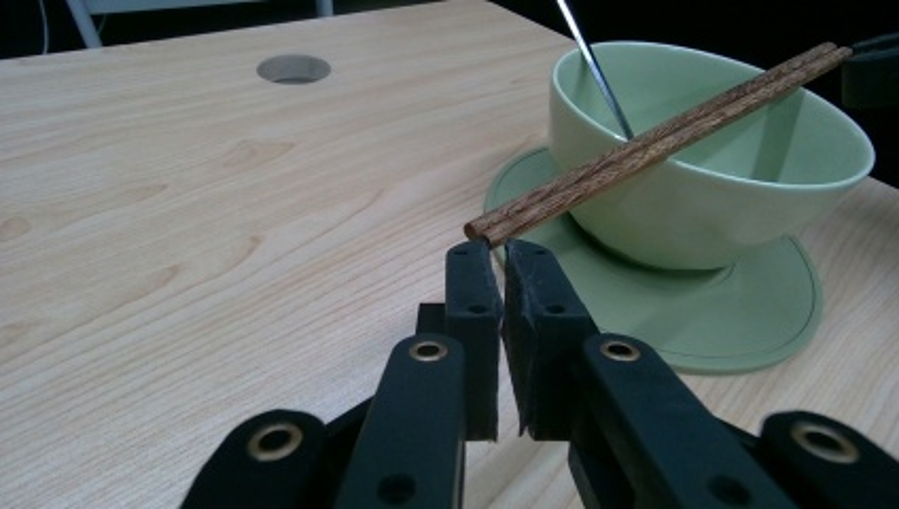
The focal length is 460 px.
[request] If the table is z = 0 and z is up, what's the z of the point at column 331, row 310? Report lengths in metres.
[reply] about 0.000 m
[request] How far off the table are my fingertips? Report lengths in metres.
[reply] about 0.062 m
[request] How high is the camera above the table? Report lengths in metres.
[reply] about 0.145 m
